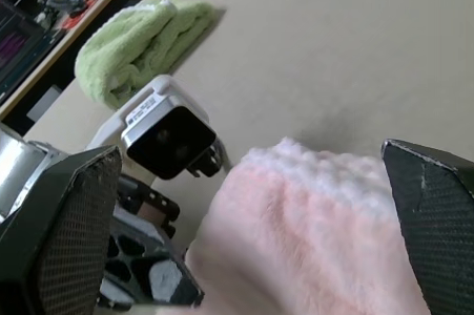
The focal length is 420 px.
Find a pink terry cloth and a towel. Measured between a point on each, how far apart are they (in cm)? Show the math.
Pink terry cloth: at (297, 258), depth ≈ 17.2 cm
Towel: at (137, 47), depth ≈ 45.2 cm
Offset in the image plane ≈ 18.3 cm
Depth offset = 45.2 - 17.2 = 28.0 cm
Distance = √(offset in the image plane² + depth offset²) = √(18.3² + 28.0²) = 33.4 cm
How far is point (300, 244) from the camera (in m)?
0.174
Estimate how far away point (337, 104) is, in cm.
25.4
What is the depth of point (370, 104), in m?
0.237
